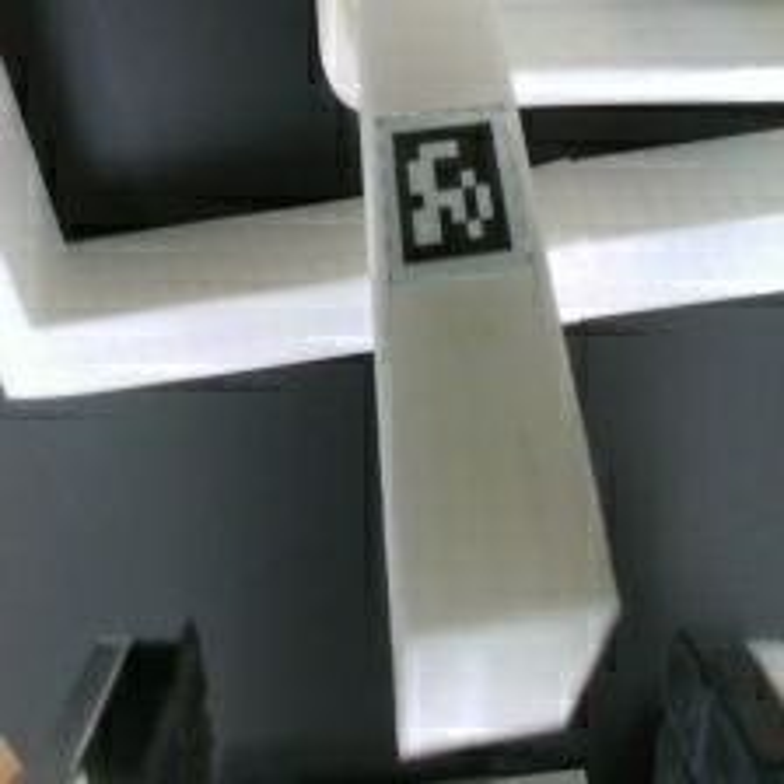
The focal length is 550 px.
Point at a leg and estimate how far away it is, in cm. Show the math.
Location: (474, 456)
Opposite edges: (374, 380), (570, 368)
Size in pixels = √((570 − 374)² + (380 − 368)²) = 196 px
Real size ≈ 3.2 cm
Distance from the camera = focal length × real size / size in pixels = 550 × 3.2 / 196 = 9.0 cm
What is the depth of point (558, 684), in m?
0.08
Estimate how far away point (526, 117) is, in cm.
21.1
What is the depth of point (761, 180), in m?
0.20
